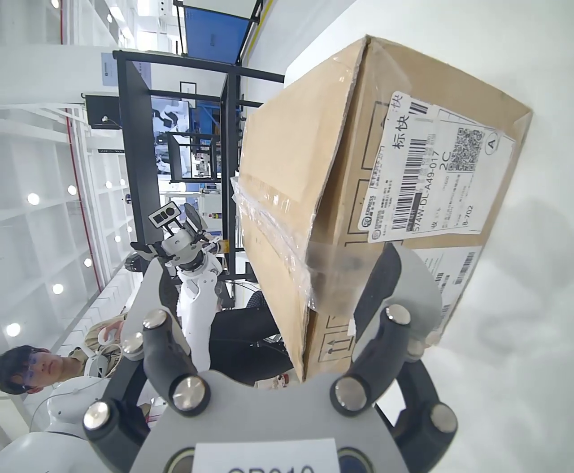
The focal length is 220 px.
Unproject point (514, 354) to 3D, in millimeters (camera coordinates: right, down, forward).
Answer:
(195, 98, 165)

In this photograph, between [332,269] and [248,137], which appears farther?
[248,137]

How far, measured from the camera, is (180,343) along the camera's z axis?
0.074m

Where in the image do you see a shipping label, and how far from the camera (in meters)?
(431, 178), 0.137 meters

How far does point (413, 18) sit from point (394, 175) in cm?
26.0

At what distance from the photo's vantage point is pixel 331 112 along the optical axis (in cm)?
11.8

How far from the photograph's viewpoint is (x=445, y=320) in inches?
8.61

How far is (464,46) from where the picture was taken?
183 mm

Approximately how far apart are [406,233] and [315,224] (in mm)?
67

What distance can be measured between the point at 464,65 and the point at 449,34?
0.137 feet

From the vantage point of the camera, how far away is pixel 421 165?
0.429ft

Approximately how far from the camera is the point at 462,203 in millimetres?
155

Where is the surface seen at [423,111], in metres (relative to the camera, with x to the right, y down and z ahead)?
(0.080, -0.071, 0.116)

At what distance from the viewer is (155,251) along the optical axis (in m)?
0.399

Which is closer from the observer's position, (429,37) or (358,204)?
(358,204)

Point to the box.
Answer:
(315,147)

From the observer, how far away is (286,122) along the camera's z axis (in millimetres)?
177

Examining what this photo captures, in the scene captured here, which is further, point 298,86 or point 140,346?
point 298,86

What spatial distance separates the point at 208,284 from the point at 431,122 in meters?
0.528
